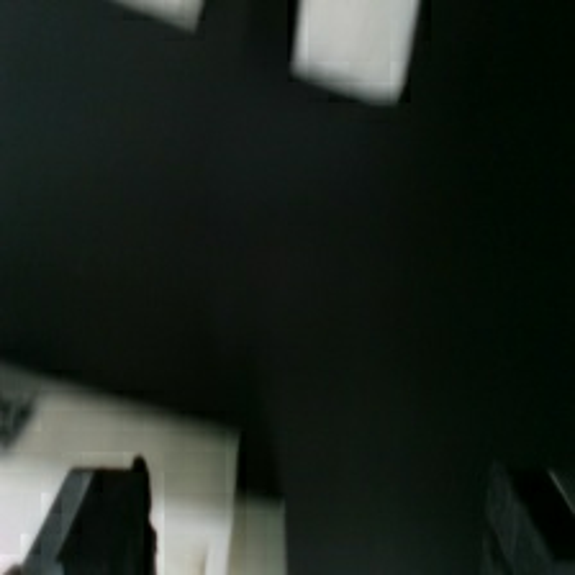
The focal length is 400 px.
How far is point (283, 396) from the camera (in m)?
0.157
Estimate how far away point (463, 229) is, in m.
0.153
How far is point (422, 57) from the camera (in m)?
0.143
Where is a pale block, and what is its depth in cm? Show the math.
Position in the image: (352, 42)
Edges: (291, 52), (411, 52)
Apparent span = 411 - 291 = 120 px
Physical span: about 3.3 cm
Depth = focal length * physical span / apparent span = 400 * 3.3 / 120 = 11.0 cm
